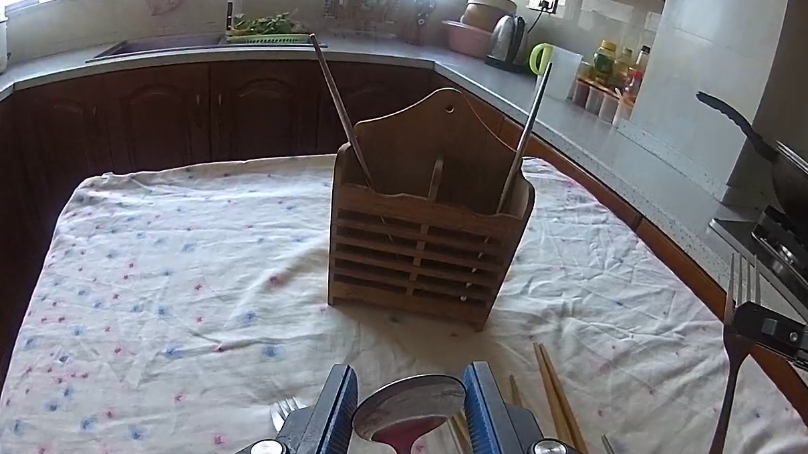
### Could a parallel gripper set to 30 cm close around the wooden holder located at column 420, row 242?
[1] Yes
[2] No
1

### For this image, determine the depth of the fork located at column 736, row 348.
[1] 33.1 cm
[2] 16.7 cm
2

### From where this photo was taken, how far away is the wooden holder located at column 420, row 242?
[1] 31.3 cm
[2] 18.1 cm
1

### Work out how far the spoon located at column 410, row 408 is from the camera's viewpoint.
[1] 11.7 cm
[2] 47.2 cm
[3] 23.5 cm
1

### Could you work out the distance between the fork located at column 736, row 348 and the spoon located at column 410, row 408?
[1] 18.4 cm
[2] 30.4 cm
1

